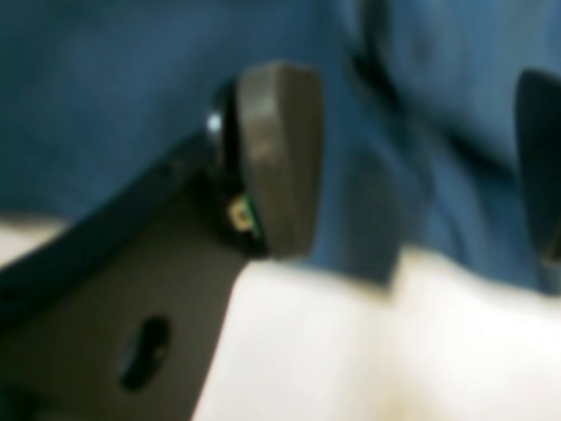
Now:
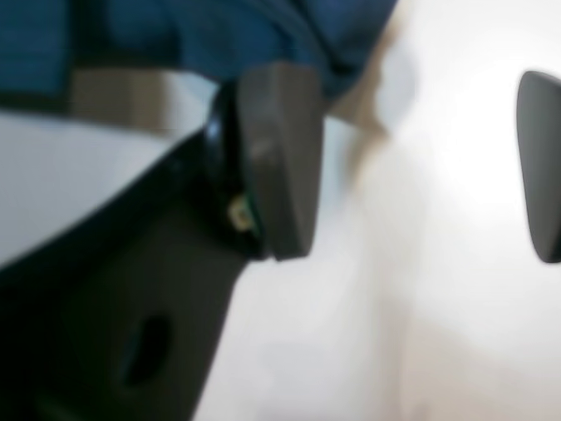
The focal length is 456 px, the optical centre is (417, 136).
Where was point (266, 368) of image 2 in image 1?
out of view
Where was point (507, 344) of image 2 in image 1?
out of view
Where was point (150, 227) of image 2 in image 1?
on the gripper
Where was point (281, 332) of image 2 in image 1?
out of view
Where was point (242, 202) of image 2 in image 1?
on the gripper
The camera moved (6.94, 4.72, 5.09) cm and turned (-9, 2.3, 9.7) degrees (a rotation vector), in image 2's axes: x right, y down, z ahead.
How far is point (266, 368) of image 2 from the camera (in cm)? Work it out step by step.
Match in image 1: out of view, so can't triangulate
Depth ≈ 15.1 cm
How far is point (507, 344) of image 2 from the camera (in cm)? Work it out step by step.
Match in image 1: out of view, so can't triangulate
Depth ≈ 17.2 cm
